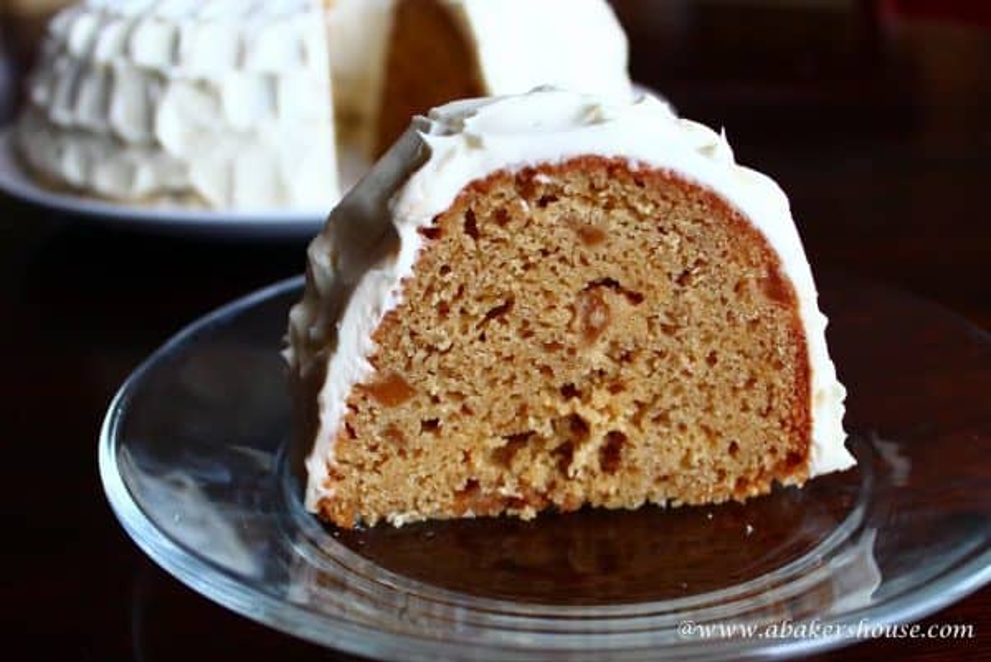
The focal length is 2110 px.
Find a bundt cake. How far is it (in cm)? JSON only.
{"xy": [559, 322], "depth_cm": 37.3}
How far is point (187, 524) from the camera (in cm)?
34.8
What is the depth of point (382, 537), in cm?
36.7
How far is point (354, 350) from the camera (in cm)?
36.4
